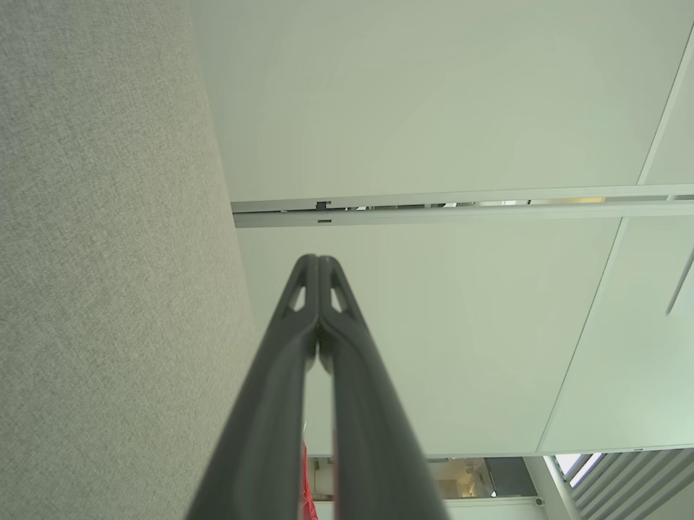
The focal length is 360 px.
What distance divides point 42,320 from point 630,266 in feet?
3.698

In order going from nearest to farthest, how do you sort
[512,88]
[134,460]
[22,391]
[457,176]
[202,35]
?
1. [22,391]
2. [134,460]
3. [202,35]
4. [512,88]
5. [457,176]

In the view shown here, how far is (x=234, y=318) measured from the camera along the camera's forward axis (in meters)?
0.452

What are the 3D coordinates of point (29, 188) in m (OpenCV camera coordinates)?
(-0.154, -0.034, 0.150)

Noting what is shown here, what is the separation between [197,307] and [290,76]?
58.1cm

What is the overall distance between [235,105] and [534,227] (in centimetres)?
74.0

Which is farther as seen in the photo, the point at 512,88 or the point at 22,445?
the point at 512,88

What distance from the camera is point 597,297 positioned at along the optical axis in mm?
960

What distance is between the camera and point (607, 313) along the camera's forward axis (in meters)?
0.983

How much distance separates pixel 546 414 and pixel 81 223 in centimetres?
136.1

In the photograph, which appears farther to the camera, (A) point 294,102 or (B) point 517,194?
(B) point 517,194

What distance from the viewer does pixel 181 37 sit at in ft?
1.022

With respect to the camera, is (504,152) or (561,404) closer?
(504,152)

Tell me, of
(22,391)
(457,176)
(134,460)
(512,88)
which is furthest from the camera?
(457,176)

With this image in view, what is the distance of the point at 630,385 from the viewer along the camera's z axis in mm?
1110

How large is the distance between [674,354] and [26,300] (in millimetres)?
1425

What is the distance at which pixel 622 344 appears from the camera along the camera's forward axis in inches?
40.70

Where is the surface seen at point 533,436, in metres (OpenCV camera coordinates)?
(0.609, 0.582, 1.230)

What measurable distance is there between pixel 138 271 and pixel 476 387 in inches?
43.20

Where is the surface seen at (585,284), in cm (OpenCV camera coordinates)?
(59.8, 6.2, 94.7)

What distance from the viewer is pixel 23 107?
0.473ft

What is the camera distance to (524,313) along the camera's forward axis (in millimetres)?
987

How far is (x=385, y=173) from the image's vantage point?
830mm
